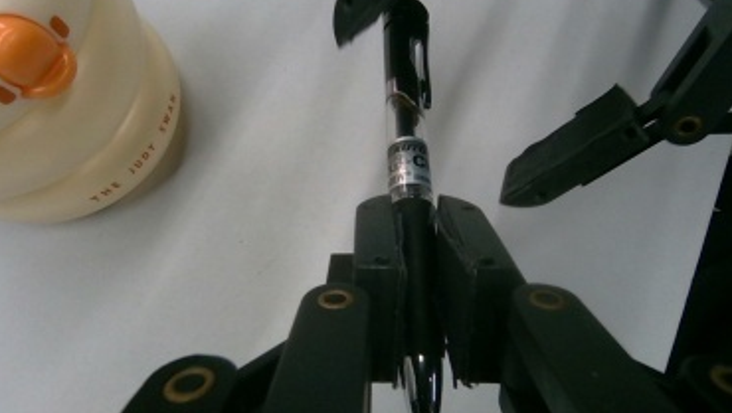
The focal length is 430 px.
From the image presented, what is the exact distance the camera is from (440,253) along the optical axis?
89mm

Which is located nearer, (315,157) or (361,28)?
(361,28)

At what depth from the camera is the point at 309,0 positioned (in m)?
0.216

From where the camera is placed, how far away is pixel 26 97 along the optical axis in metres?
0.114

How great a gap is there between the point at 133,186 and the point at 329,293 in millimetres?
138

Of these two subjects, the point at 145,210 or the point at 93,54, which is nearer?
the point at 93,54

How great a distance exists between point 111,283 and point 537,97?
207 mm

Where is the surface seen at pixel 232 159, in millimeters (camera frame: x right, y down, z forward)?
(-60, -21, 194)

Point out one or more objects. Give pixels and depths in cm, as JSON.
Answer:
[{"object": "pen", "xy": [408, 157], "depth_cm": 9.7}]

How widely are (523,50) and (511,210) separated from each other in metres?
0.083

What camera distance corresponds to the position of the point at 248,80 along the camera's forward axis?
205 mm

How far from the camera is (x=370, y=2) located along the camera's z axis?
3.69 inches

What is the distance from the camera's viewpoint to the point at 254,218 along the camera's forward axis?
7.38 inches

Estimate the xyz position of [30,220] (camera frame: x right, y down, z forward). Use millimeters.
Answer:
(-130, 5, 167)

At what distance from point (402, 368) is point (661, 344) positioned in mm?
149

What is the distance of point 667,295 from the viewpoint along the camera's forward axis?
181 mm

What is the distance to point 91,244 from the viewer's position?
7.21 inches
